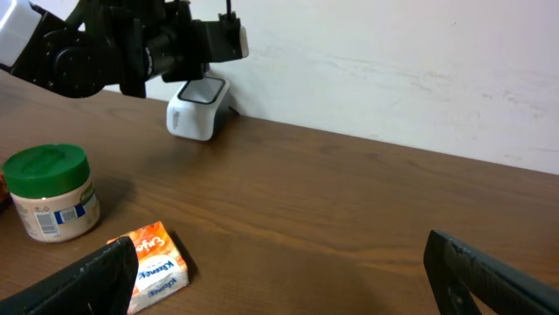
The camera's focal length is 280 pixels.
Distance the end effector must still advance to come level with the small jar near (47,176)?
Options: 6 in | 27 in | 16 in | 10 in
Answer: 6 in
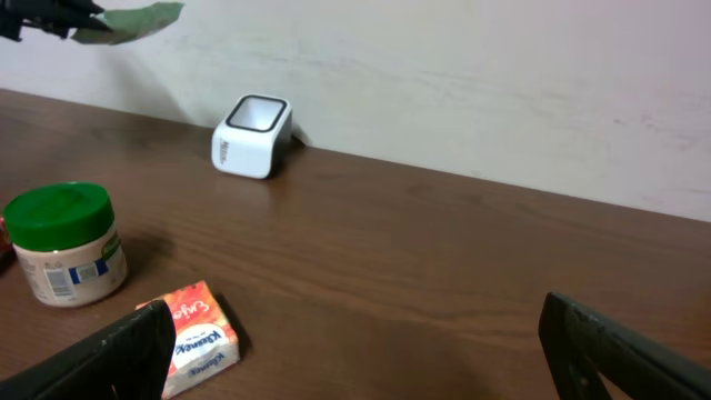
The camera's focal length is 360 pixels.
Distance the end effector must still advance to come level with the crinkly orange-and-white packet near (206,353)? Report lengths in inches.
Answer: 4 in
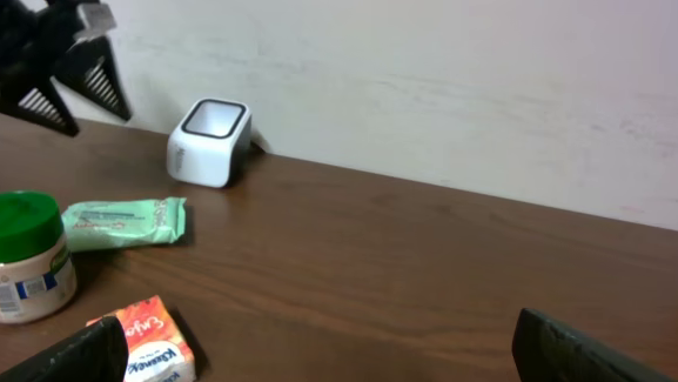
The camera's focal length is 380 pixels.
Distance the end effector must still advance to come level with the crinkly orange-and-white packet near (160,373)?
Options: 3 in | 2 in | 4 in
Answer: 4 in
